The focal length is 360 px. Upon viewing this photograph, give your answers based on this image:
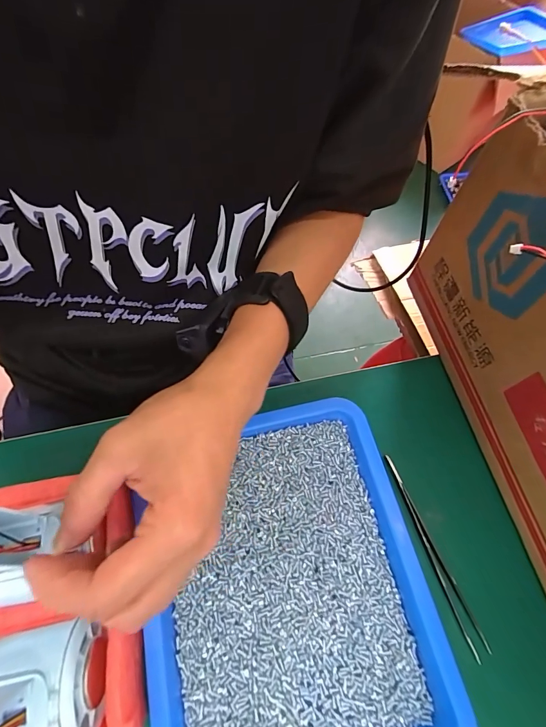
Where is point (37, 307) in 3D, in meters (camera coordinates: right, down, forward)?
(-0.182, -0.043, 0.280)

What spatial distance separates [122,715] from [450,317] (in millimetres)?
329

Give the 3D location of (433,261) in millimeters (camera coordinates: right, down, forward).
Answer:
(135, -86, 306)

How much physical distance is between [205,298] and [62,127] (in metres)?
0.149

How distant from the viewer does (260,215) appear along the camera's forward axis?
0.255 m

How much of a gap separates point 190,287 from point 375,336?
2.970 feet

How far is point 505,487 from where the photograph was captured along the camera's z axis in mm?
267

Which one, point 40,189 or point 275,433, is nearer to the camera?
point 40,189

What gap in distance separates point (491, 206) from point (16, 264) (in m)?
0.317

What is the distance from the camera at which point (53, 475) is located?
230 mm

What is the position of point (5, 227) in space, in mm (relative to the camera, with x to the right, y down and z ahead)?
(-166, -85, 225)

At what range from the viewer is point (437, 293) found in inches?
12.05

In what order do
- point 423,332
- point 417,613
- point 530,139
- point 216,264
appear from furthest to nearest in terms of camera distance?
1. point 423,332
2. point 216,264
3. point 417,613
4. point 530,139

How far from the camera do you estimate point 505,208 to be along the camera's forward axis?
21.8 centimetres

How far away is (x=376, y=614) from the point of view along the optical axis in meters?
0.233

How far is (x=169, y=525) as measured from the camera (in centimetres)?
15.0

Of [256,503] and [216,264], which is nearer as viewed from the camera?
[256,503]

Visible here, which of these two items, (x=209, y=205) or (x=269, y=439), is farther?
(x=269, y=439)

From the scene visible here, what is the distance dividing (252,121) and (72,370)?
277 millimetres

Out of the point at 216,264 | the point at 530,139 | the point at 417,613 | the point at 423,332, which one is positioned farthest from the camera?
the point at 423,332

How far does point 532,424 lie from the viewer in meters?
0.230

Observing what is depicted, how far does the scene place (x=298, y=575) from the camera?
24.1cm

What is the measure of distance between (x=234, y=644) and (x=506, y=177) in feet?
1.077
